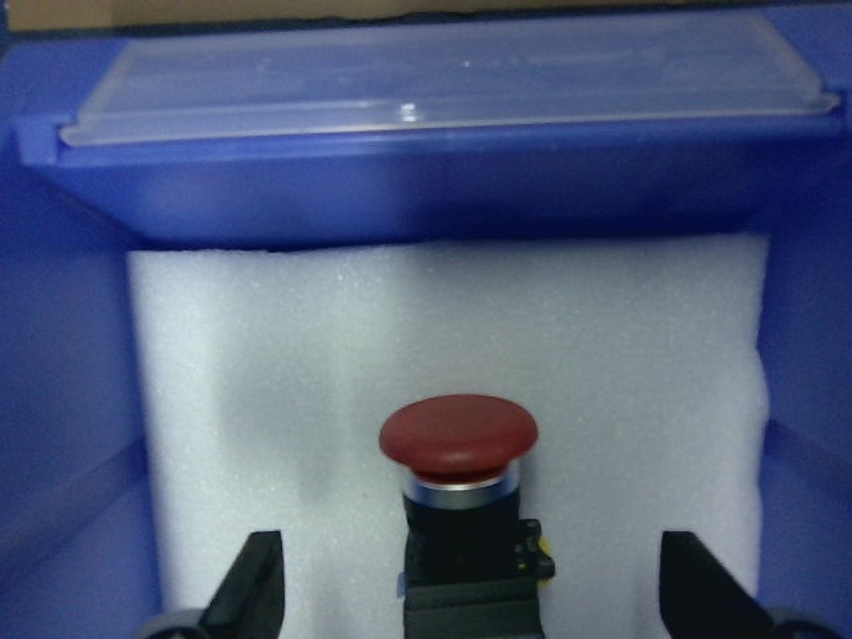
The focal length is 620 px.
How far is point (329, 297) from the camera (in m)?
0.165
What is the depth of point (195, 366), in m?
0.168
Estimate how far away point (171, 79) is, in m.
0.134
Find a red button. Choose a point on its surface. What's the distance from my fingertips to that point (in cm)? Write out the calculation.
Where the fingertips would meet: pixel (477, 543), depth ≈ 16.0 cm
Red button: pixel (459, 441), depth ≈ 14.0 cm
Ahead = object depth - fingertip depth = 14.0 - 16.0 = -2.0 cm
Right of the fingertips ≈ -0.6 cm
Down from the fingertips ≈ -3.0 cm
Distance = √(ahead² + right² + down²) = √((-2.0)² + (-0.6)² + (-3.0)²) = 3.7 cm
